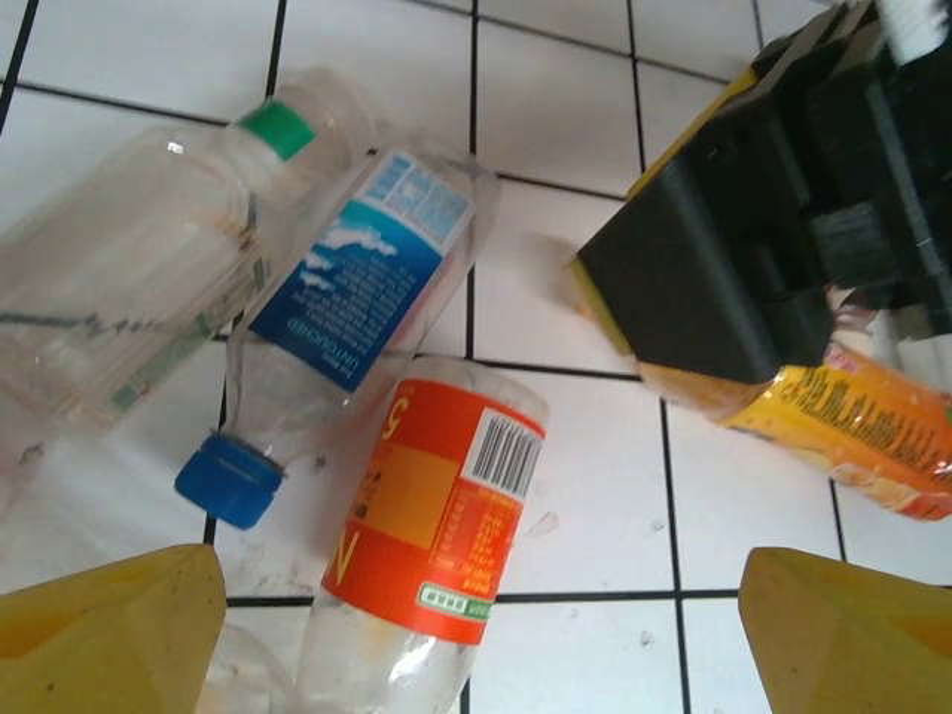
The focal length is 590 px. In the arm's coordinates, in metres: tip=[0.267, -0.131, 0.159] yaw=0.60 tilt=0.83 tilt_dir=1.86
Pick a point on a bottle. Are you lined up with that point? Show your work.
Bottle: at (414, 568)
Where the gripper would land if lowered vertically: (379, 563)
Offset right in the picture ≈ 0.010 m
Offset up in the picture ≈ -0.002 m
Picture right, in the arm's axes = (cos(yaw), sin(yaw)) = (cos(0.60), sin(0.60)) = (0.825, 0.565)
Picture up, in the arm's axes = (-sin(yaw), cos(yaw)) = (-0.565, 0.825)
Move = offset right * picture right + offset up * picture up = 0.010 * (0.825, 0.565) + (-0.002) * (-0.565, 0.825) = (0.009, 0.004) m
Target = tip + move = (0.267, -0.131) + (0.009, 0.004) = (0.276, -0.127) m
Length of the move = sqrt(0.009^2 + 0.004^2) = 0.010 m
Lined up (within 0.02 m)? 0.010 < 0.02, so yes
